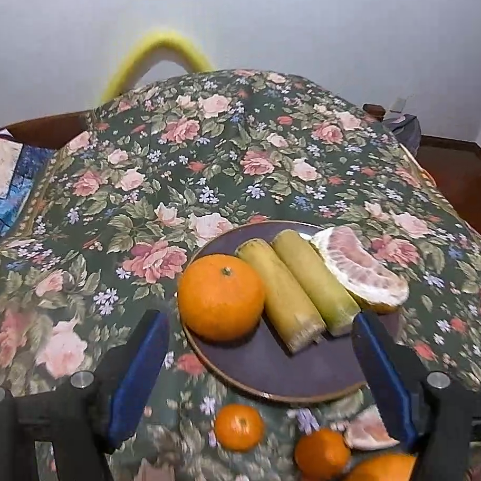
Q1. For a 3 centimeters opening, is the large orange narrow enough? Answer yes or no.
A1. No

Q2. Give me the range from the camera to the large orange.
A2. 22.0 centimeters

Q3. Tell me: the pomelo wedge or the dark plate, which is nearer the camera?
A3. The dark plate

